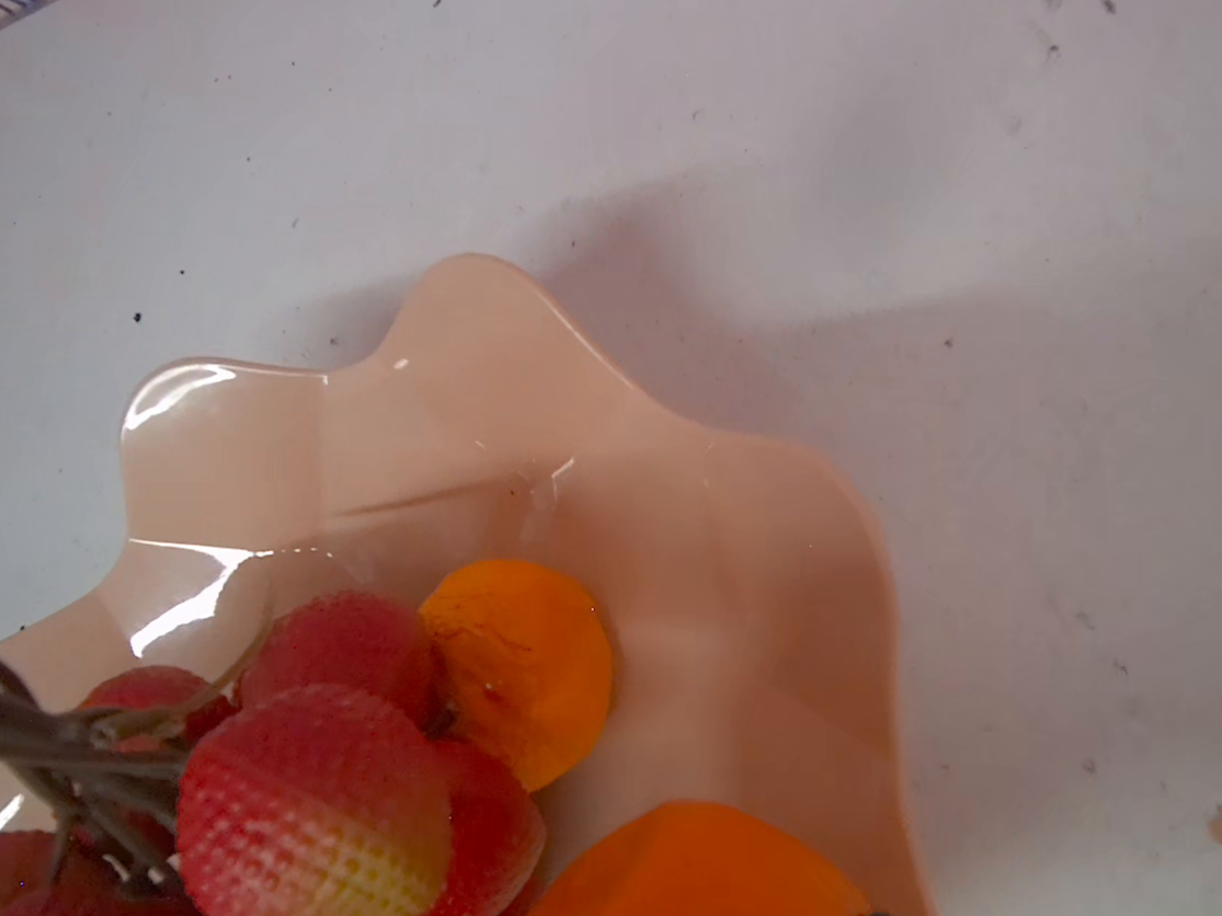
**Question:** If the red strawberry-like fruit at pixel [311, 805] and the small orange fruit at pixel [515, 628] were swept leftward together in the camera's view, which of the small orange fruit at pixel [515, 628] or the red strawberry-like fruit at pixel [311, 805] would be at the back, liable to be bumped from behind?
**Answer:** The small orange fruit.

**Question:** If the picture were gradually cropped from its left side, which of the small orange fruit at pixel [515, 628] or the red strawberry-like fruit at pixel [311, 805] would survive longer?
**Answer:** The small orange fruit.

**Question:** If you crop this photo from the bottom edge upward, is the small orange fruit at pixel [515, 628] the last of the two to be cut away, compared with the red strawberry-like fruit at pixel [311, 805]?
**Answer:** Yes.

